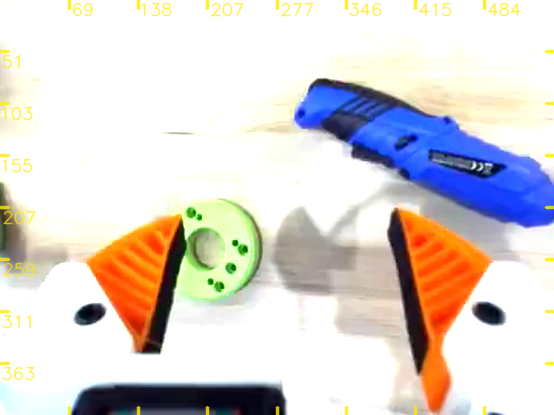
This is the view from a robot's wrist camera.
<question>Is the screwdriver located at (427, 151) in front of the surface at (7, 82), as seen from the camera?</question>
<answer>yes</answer>
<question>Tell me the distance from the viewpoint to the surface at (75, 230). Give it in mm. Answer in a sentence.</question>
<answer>In this image, the depth of the surface at (75, 230) is roughly 422 millimetres.</answer>
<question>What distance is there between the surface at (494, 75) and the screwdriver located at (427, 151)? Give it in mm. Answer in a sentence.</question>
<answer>Taking depth into account, the surface at (494, 75) and the screwdriver located at (427, 151) are 99 millimetres apart.</answer>
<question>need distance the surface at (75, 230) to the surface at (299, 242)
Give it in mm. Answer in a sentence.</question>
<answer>The straight-line distance between the surface at (75, 230) and the surface at (299, 242) is 228 millimetres.</answer>
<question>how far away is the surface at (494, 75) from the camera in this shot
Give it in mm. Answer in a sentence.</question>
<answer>The estimated depth of the surface at (494, 75) from the camera is 337 millimetres.</answer>
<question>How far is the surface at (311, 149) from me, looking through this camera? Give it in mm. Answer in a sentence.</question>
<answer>The range from the camera to the surface at (311, 149) is 369 millimetres.</answer>
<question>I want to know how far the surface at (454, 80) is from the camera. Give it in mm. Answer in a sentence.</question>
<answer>The depth of the surface at (454, 80) is 344 millimetres.</answer>
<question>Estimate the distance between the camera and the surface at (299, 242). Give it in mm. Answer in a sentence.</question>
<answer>Relative to the camera, the surface at (299, 242) sits at a depth of 367 millimetres.</answer>
